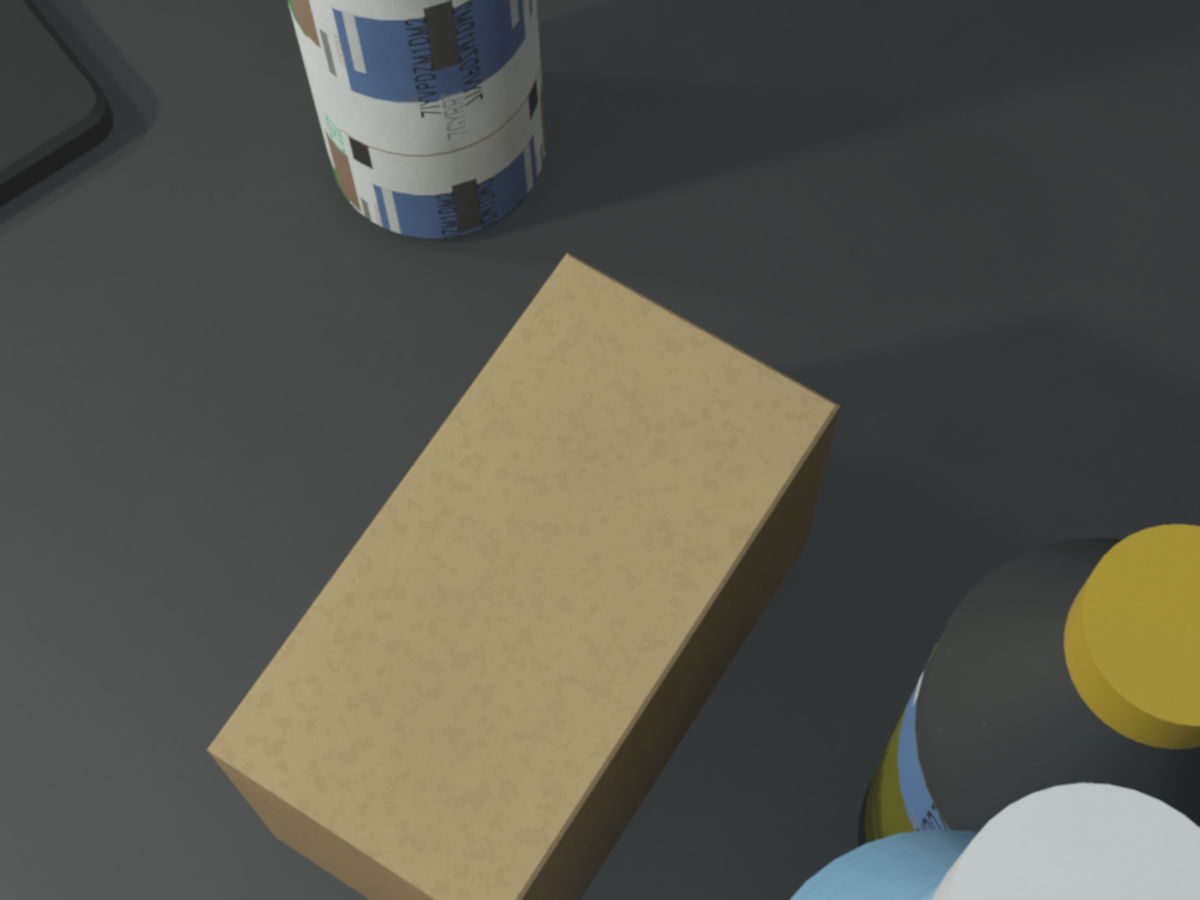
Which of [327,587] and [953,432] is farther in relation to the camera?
[953,432]

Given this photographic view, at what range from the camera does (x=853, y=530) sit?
17.92 inches

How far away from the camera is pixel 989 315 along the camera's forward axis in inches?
18.73

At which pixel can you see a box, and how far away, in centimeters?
[536,606], 36.7 centimeters

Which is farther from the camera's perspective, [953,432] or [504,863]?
[953,432]

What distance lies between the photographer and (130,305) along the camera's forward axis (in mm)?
480

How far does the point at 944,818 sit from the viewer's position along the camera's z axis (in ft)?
1.098

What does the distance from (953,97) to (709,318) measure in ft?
0.287

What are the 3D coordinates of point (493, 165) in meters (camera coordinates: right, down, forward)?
(-0.024, -0.065, 0.458)

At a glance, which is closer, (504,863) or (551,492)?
(504,863)

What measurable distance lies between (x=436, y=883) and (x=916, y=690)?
0.091 m

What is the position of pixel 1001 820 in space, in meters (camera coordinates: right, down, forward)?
(0.040, 0.037, 0.197)

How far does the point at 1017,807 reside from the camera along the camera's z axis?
198 millimetres

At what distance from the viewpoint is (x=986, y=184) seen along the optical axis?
49.0 centimetres

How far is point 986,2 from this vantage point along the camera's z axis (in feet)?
1.674

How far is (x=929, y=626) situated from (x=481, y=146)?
0.147 meters

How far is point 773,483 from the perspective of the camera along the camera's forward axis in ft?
1.233

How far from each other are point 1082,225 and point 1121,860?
1.022ft
